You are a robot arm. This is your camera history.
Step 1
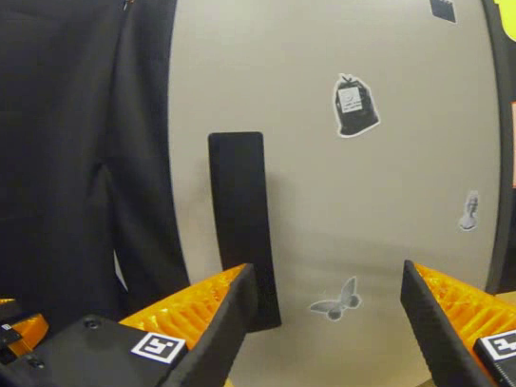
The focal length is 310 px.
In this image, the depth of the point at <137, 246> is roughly 102.3 centimetres.
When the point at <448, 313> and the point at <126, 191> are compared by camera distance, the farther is the point at <126, 191>.
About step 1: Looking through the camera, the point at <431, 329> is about 9.4 centimetres away.
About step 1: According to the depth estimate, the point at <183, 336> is 9.4 centimetres from the camera.
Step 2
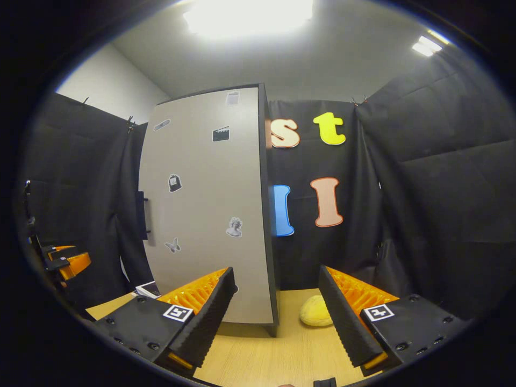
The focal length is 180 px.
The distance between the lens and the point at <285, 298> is 64.7 centimetres.
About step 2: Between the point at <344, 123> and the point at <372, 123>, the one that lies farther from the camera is the point at <344, 123>.
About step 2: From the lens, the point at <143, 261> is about 85.0 centimetres away.
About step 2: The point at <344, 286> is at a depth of 9.6 centimetres.
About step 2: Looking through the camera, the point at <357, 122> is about 88.8 centimetres away.
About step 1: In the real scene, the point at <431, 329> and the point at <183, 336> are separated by 9.1 centimetres, point to point.
